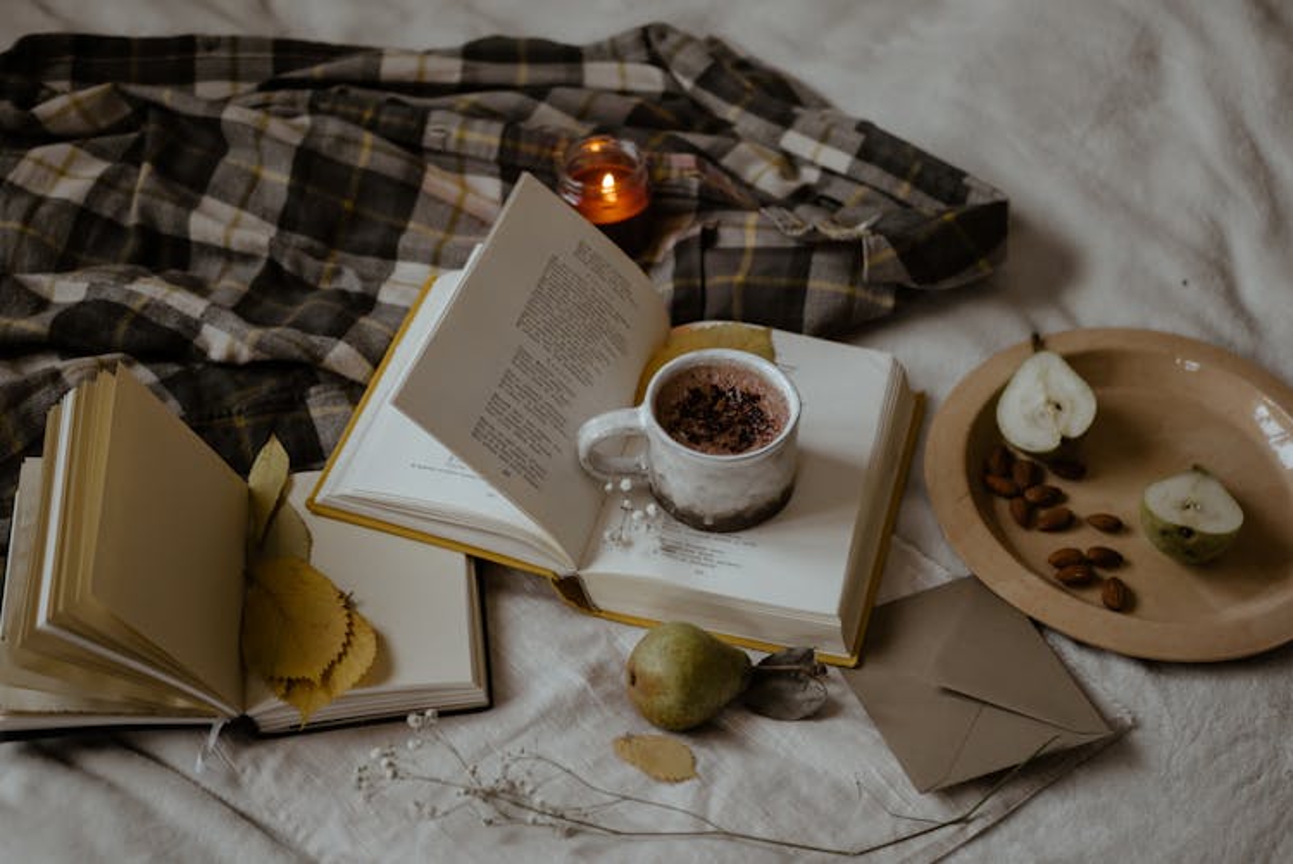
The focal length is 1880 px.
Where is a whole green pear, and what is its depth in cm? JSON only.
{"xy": [683, 675], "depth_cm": 96.5}
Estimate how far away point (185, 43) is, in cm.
137.4
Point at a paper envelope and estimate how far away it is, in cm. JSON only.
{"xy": [968, 685], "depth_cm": 99.3}
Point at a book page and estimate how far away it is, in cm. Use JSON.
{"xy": [537, 357], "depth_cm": 104.9}
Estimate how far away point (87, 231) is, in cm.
124.8
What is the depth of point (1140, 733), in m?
0.988
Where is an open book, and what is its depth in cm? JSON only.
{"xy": [585, 363], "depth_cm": 107.3}
